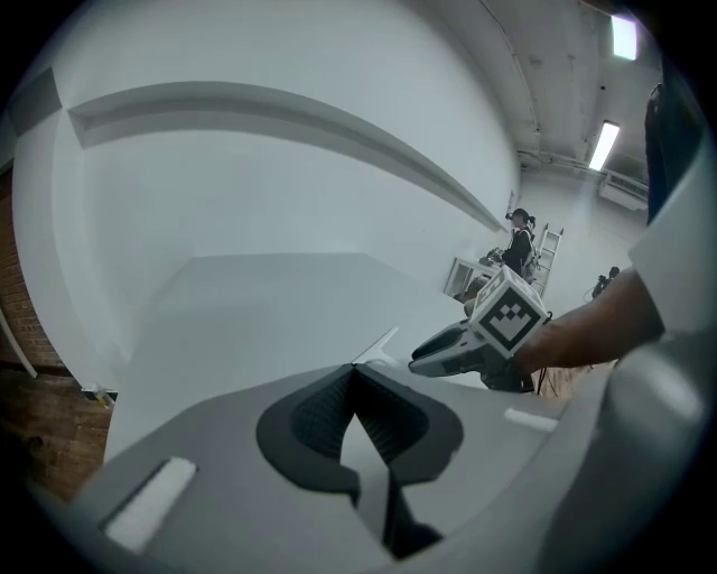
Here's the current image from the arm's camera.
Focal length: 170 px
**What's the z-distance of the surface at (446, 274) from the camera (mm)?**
2155

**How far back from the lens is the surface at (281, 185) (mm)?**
728

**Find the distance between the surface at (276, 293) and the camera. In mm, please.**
493

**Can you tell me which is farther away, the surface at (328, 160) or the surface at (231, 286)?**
surface at (328, 160)

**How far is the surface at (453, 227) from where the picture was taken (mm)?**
1763

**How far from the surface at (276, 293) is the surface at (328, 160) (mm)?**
765

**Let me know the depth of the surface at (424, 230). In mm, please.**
1484

